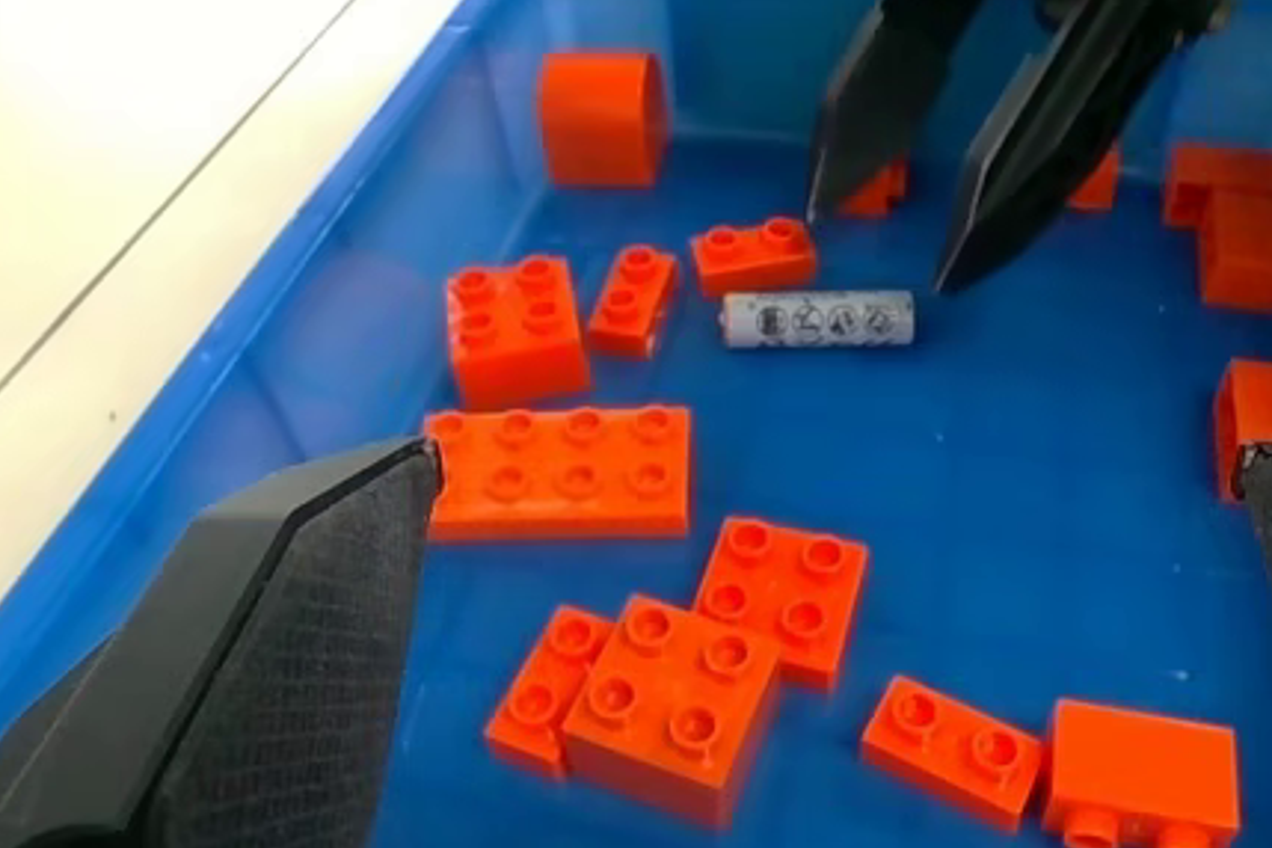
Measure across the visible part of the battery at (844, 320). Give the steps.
True span: about 4.5 cm
Edge pixels: (721, 320), (914, 320)
Span in pixels = 914 - 721 = 193 px
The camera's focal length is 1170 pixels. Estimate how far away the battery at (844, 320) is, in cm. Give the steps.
Depth = focal length * true span / span in pixels = 1170 * 4.5 / 193 = 27.3 cm
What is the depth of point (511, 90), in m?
0.31
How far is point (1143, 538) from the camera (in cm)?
24.3
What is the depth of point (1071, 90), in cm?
23.2
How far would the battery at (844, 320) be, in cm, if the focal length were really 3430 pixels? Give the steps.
Depth = focal length * true span / span in pixels = 3430 * 4.5 / 193 = 80.0 cm
